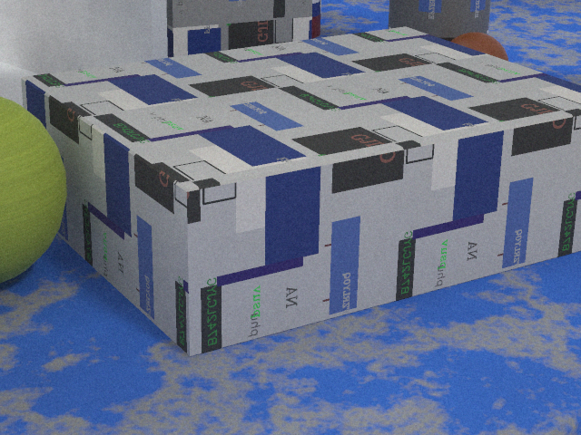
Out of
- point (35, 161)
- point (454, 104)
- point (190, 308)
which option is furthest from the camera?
point (454, 104)

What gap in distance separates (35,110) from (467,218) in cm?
18.1

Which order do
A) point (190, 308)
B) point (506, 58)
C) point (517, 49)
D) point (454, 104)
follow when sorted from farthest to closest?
point (517, 49)
point (506, 58)
point (454, 104)
point (190, 308)

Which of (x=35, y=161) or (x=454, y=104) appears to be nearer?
(x=35, y=161)

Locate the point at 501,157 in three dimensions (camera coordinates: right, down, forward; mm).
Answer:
(79, -22, 442)

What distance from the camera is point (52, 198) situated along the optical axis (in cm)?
42.6

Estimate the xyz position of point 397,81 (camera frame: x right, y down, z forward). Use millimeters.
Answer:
(45, -57, 495)

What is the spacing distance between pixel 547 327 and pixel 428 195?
2.49 inches

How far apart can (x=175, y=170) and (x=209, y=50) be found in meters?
0.255

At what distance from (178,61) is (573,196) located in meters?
0.179

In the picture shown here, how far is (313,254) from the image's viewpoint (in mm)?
410

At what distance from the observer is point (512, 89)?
1.596 feet

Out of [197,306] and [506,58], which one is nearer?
[197,306]

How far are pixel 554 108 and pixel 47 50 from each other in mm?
323

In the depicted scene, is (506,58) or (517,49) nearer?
(506,58)

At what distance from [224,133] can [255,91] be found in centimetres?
5.5

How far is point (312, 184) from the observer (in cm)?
39.9

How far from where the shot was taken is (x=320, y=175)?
15.73 inches

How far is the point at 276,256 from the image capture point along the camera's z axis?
401mm

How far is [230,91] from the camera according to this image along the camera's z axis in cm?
47.8

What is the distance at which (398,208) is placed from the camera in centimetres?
42.3

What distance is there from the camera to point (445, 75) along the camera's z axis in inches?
19.87

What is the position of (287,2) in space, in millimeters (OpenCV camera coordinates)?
(-2, -117, 642)
